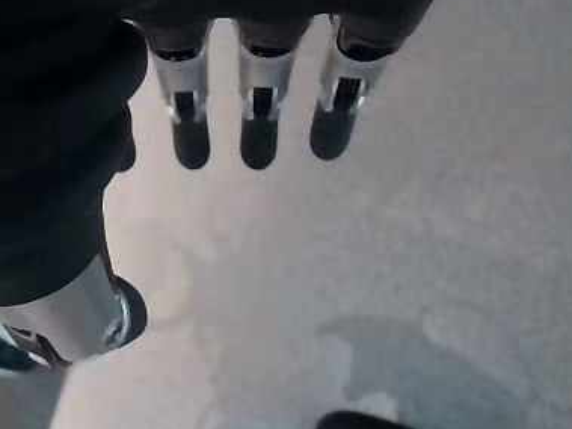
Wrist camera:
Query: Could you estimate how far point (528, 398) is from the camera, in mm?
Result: Around 483 millimeters.
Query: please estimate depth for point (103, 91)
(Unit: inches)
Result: Around 2.3 inches.
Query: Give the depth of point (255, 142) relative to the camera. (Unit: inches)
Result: Around 7.7 inches.
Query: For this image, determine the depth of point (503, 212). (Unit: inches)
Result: Around 21.7 inches.
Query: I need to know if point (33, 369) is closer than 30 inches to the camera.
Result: Yes.
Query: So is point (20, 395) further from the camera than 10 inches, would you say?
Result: Yes.
